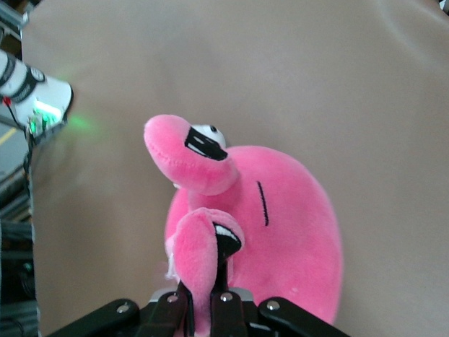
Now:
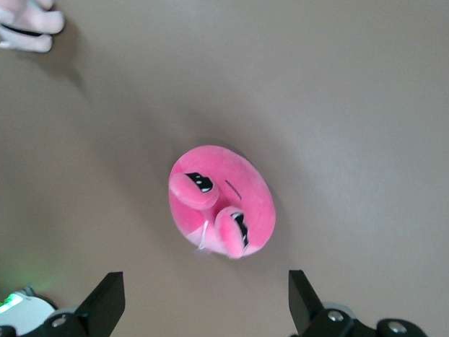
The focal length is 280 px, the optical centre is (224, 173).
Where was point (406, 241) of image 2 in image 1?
out of view
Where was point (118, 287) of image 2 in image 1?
on the gripper
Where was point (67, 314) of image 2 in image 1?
on the gripper
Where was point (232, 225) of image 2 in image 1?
moved
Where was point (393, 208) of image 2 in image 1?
out of view
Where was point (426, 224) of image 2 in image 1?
out of view
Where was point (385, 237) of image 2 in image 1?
out of view
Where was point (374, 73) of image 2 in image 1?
out of view
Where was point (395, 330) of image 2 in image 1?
on the gripper
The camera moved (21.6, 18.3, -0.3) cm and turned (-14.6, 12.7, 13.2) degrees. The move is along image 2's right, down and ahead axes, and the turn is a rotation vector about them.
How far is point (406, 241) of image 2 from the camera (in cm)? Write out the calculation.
Match in image 1: out of view, so can't triangulate
Estimated depth ≈ 44.4 cm
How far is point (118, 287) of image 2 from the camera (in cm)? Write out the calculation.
Match in image 1: it moves with the camera, so can't triangulate
Estimated depth ≈ 14.1 cm
